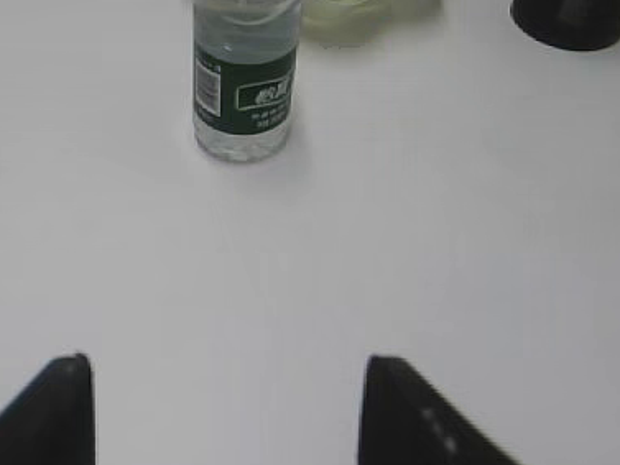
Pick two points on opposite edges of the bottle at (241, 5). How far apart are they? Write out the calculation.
Real span: about 5.4 cm
Edges: (194, 5), (299, 6)
Span in the image = sqrt((299 - 194)^2 + (6 - 5)^2) = 105 px
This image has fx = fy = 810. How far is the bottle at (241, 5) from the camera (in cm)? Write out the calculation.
Distance = focal length * real span / span in the image = 810 * 5.4 / 105 = 41.7 cm
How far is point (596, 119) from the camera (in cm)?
51.0
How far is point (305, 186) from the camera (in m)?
0.470
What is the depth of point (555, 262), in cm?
43.5
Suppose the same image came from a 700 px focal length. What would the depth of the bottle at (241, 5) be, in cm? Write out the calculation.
Distance = focal length * real span / span in the image = 700 * 5.4 / 105 = 36.0 cm
